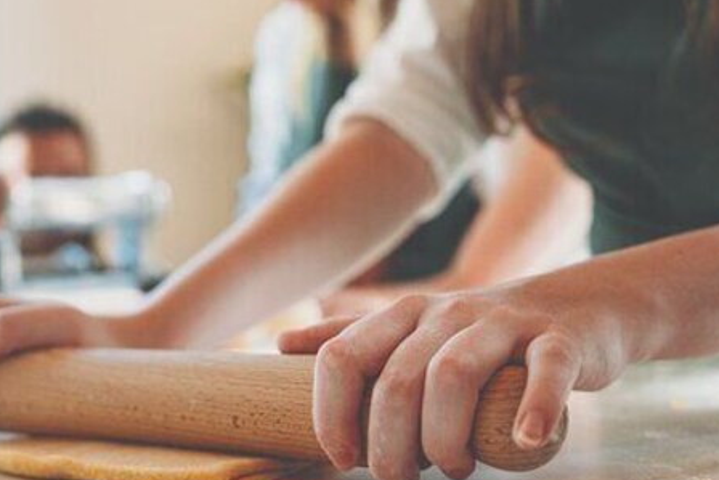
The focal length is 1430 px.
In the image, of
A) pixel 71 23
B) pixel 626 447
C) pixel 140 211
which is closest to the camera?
pixel 626 447

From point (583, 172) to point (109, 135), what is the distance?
277 cm

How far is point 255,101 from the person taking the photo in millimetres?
3420

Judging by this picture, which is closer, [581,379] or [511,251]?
[581,379]

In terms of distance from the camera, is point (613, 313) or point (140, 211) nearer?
point (613, 313)

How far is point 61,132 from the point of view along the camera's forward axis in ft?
11.1

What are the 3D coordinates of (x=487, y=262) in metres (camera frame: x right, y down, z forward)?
(0.17, 0.03, 1.87)

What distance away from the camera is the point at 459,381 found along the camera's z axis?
0.59 m

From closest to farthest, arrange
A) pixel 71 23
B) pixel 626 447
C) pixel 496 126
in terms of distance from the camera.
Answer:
1. pixel 626 447
2. pixel 496 126
3. pixel 71 23

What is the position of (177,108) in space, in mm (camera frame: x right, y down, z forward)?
(-503, -363, 3912)

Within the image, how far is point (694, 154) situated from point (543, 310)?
0.48m

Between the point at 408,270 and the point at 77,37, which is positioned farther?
the point at 77,37

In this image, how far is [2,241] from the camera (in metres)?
2.30

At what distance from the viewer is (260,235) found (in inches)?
40.0

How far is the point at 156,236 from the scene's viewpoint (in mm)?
3901

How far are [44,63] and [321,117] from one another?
1186 millimetres

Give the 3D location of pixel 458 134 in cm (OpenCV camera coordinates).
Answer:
(8, -8, 112)

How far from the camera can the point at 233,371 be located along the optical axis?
72cm

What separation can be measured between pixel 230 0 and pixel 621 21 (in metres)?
3.03

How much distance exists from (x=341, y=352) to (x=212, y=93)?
11.1 ft

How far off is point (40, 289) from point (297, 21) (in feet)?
3.21

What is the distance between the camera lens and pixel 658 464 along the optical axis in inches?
27.4

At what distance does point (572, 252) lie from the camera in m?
2.01
